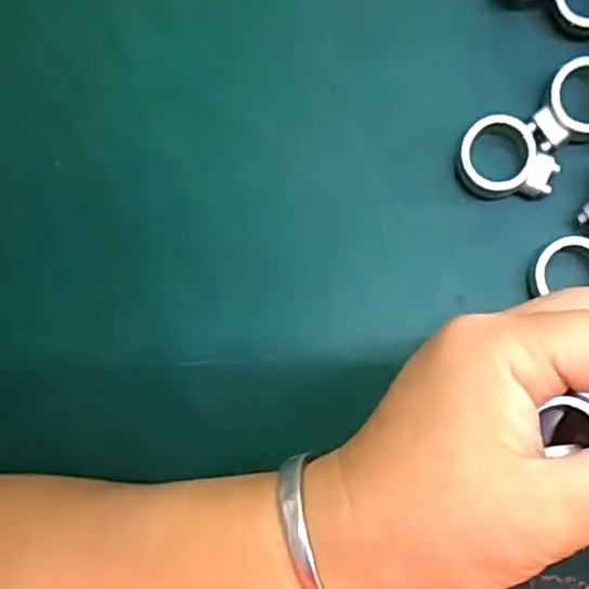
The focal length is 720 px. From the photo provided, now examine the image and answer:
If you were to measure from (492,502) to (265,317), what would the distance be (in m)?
0.116

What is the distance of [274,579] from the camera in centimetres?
18.3

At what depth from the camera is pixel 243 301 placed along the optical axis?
259mm

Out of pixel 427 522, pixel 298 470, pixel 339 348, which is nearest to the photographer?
pixel 427 522

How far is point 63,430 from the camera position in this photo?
0.261 metres

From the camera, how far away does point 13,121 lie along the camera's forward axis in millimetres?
273

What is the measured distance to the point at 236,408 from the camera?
0.255m

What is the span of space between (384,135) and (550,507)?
0.147 metres

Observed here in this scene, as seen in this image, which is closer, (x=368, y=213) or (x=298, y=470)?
(x=298, y=470)

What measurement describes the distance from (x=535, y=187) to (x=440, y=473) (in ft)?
0.396

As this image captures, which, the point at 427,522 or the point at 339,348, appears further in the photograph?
the point at 339,348

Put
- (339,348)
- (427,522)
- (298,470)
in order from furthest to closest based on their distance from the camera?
(339,348) → (298,470) → (427,522)

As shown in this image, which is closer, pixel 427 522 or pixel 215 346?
pixel 427 522

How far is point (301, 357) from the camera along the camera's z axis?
253mm

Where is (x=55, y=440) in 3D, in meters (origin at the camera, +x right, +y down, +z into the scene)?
(-0.086, 0.054, 0.261)

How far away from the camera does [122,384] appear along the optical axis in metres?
0.260

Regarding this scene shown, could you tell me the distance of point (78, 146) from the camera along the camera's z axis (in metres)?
0.271

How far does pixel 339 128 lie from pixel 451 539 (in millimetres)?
153

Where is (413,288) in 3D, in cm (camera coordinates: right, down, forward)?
(4.3, -0.1, 25.6)

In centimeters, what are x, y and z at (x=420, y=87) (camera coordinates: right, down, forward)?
(4.5, -7.1, 26.2)

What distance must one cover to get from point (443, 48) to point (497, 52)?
0.74 inches

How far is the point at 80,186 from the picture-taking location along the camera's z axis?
0.270 metres

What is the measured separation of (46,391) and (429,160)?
159 mm
